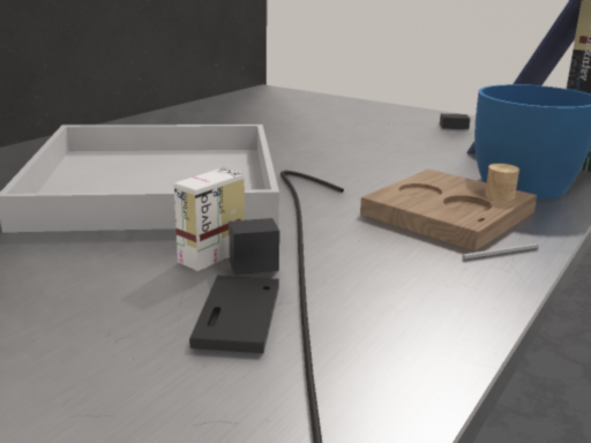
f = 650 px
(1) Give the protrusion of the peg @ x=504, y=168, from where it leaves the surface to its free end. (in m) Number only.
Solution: 0.031
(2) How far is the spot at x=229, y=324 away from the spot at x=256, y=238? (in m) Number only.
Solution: 0.103
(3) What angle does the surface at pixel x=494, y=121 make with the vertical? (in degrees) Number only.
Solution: 1
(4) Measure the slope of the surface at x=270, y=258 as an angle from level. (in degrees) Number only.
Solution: 90
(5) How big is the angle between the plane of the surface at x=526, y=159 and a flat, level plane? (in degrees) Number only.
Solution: 81
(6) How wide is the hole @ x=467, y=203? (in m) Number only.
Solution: 0.049
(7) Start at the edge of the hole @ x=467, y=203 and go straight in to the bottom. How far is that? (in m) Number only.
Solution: 0.007
